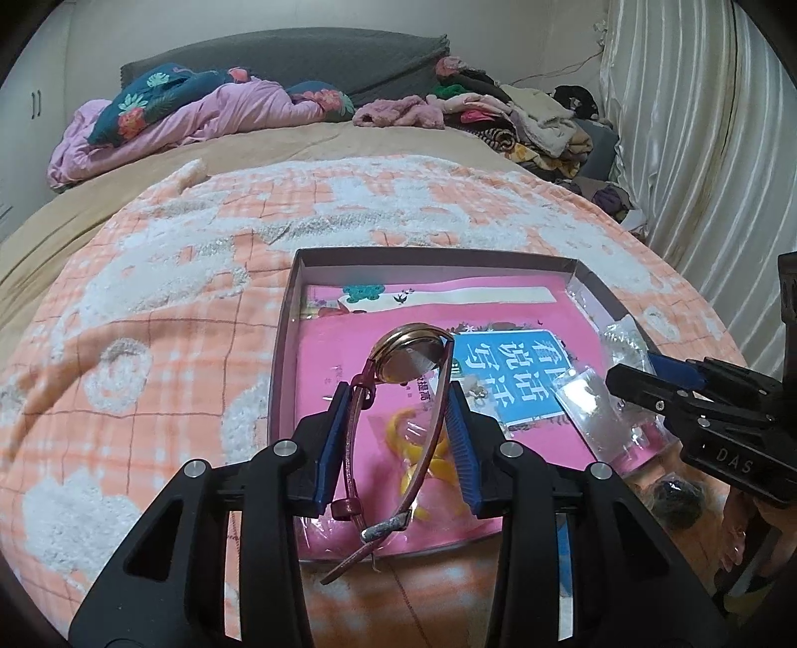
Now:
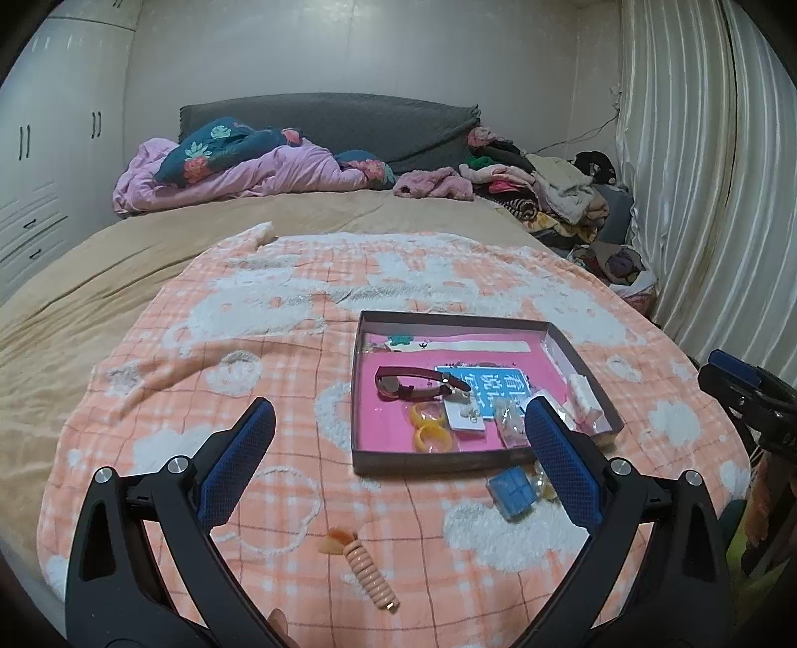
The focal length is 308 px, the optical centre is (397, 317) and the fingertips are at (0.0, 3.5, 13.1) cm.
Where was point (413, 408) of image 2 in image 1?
[393, 425]
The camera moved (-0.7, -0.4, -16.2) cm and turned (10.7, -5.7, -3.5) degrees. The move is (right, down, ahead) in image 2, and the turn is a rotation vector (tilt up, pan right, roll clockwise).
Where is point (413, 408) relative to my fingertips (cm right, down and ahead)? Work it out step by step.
Match in image 1: (393, 425)
Lens distortion: small
Without the rotation = (393, 425) rotated by (-10.7, 5.7, 3.5) degrees = (416, 496)
Shift in y = 496 - 408 = 88 px
Pixels from centre = 496 - 317 = 179 px
Depth = (focal length × move down - pixels from centre × move ahead) / shift = (308 × (-0.4) - 179 × (-16.2)) / 88 = (-123.2 - (-2899.8)) / 88 = 2776.6 / 88 = 31.6 cm
Right of the camera ≈ 1.7 cm
Down from the camera ≈ 9.7 cm
From the fingertips = (right, down, depth) - fingertips = (1.7, 9.7, 31.6) - (0.0, 3.5, 13.1) = (1.7, 6.2, 18.5) cm
Between the fingers? no
